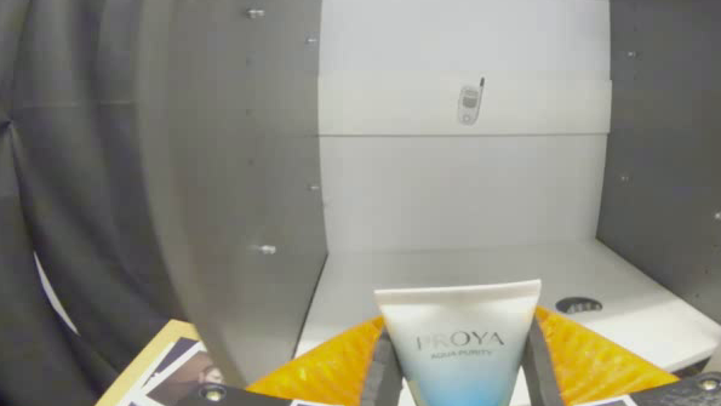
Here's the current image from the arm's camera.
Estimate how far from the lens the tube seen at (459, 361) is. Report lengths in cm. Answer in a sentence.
As far as I can tell, the tube seen at (459, 361) is 12.3cm from the camera.
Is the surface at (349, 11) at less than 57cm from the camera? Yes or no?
Yes
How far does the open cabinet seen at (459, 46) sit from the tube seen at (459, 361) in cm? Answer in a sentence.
The tube seen at (459, 361) and the open cabinet seen at (459, 46) are 33.4cm apart.
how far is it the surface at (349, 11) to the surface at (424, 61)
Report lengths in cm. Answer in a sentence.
The real-world distance between the surface at (349, 11) and the surface at (424, 61) is approximately 9.4cm.
